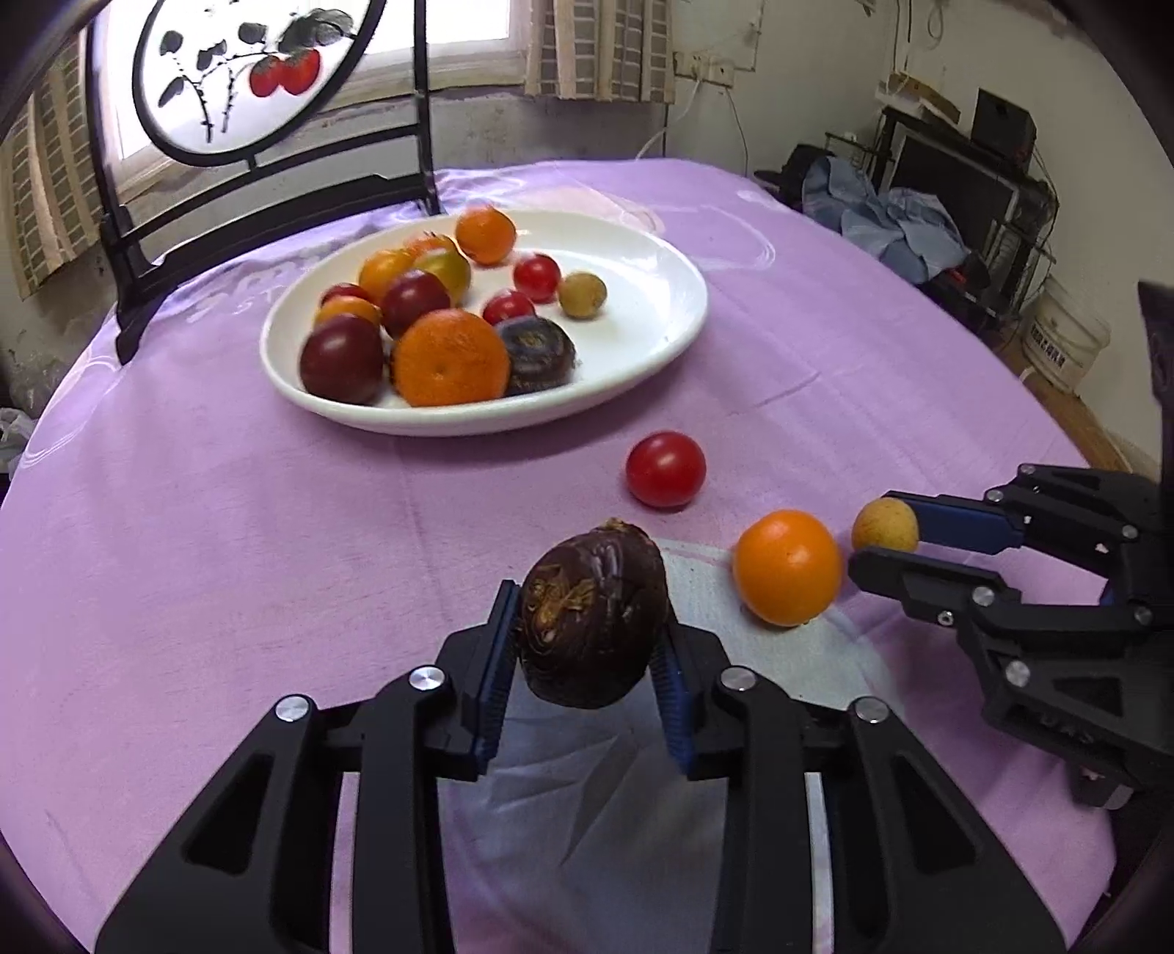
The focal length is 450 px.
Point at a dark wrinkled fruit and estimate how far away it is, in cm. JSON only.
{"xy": [593, 614], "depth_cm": 8.8}
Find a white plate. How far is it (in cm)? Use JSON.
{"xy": [658, 299], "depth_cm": 25.4}
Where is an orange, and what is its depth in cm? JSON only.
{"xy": [789, 564], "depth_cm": 12.8}
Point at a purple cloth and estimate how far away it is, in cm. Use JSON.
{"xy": [210, 551], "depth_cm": 14.6}
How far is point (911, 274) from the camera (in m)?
0.69
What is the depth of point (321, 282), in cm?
24.1
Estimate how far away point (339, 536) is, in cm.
15.7
